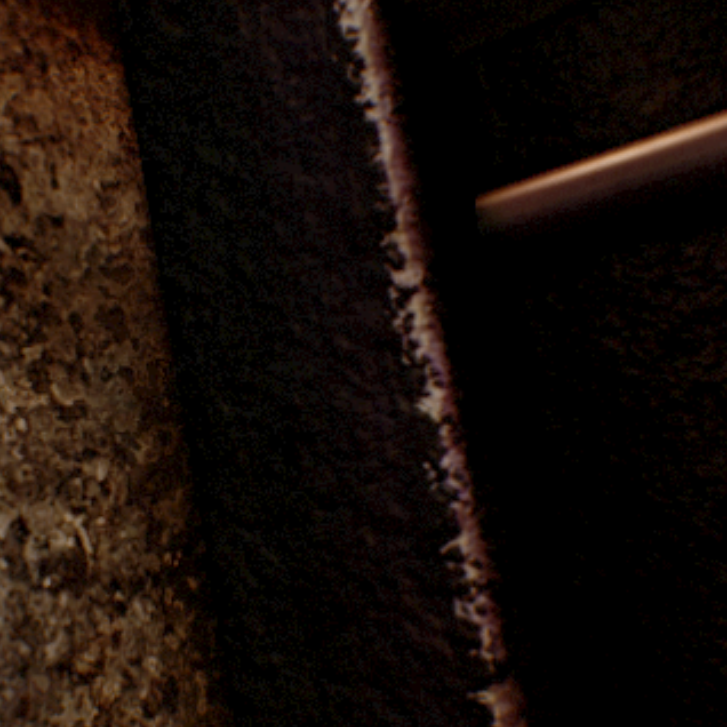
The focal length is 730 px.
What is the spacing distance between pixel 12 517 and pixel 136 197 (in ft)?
1.40

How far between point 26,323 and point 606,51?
0.77 meters

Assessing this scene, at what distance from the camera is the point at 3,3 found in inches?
28.1

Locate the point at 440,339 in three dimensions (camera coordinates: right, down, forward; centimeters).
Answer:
(7, -2, 74)

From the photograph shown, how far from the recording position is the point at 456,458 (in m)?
0.72

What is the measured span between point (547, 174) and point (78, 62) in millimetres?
576

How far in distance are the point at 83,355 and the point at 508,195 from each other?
22.3 inches

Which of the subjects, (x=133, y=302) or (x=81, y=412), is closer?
(x=81, y=412)

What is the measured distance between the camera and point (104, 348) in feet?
2.42

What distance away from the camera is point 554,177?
963 millimetres

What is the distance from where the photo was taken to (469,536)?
2.35 ft

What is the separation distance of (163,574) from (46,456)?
20 cm

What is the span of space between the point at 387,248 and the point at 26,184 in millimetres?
364

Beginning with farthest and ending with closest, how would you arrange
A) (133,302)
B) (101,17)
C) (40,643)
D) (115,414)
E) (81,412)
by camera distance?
(101,17) → (133,302) → (115,414) → (81,412) → (40,643)

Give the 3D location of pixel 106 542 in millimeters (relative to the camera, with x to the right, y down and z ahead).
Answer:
(-253, 177, 677)

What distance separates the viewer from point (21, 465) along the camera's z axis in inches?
23.7

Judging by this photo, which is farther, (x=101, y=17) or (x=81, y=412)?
(x=101, y=17)

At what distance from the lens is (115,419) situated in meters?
0.73

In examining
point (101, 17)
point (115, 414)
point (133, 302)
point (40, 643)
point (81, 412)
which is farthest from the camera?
point (101, 17)

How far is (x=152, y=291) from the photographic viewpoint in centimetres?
84

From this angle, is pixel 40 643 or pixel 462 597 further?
pixel 462 597

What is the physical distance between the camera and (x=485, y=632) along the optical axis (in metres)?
0.71

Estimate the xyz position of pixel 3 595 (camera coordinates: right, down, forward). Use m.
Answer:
(-0.30, 0.19, 0.55)
